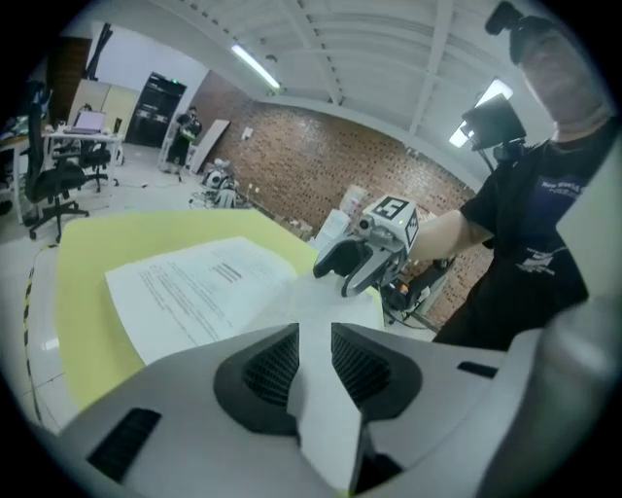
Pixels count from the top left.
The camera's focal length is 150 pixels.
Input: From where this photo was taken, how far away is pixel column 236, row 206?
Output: In this image, the depth of pixel column 236, row 206 is roughly 2.30 m.
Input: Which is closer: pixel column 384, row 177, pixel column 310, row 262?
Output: For pixel column 384, row 177 versus pixel column 310, row 262, closer to the camera is pixel column 310, row 262.
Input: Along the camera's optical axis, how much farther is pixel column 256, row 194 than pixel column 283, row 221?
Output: The depth gap between pixel column 283, row 221 and the farther pixel column 256, row 194 is 0.71 m.
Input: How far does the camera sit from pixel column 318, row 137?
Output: Pixel column 318, row 137 has a depth from the camera of 2.41 m.
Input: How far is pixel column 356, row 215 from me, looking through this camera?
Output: In this image, the depth of pixel column 356, row 215 is roughly 2.44 m.
